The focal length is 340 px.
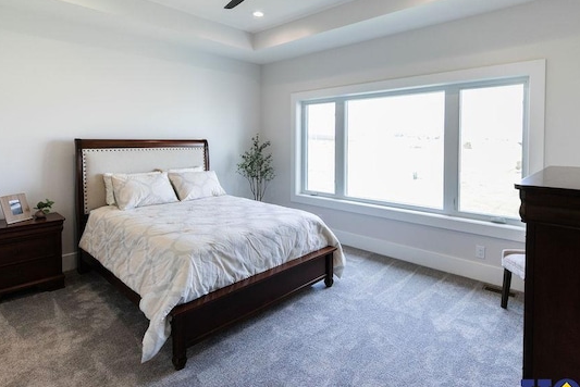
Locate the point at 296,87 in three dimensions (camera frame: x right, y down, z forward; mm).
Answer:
(102, -1535, 4930)

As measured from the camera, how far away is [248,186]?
5499mm

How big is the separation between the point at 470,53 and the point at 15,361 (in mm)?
4336

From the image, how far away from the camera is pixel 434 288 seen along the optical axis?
3.21 metres

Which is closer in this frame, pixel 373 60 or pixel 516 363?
pixel 516 363

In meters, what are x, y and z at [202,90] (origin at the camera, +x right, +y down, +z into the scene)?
(-1.19, -1.43, 4.79)

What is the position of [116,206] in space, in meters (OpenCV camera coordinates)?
(-1.79, 0.13, 3.69)

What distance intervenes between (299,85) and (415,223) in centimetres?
250

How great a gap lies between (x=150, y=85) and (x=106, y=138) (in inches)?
33.5

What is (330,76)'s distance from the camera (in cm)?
449

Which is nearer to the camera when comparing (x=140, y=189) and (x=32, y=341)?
(x=32, y=341)

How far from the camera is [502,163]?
324 centimetres

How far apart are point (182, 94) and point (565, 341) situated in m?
4.61

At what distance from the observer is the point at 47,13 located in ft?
11.4

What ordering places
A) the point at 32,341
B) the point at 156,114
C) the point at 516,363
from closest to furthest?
the point at 516,363 → the point at 32,341 → the point at 156,114

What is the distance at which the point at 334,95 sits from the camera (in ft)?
14.6

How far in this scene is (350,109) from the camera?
180 inches

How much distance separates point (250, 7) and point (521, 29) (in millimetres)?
2661

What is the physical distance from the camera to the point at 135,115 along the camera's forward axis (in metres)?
4.22

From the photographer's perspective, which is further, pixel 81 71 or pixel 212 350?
pixel 81 71

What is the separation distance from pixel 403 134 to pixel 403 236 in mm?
1221

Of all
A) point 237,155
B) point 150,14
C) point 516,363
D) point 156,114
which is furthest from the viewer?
point 237,155

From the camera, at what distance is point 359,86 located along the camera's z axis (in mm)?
4140
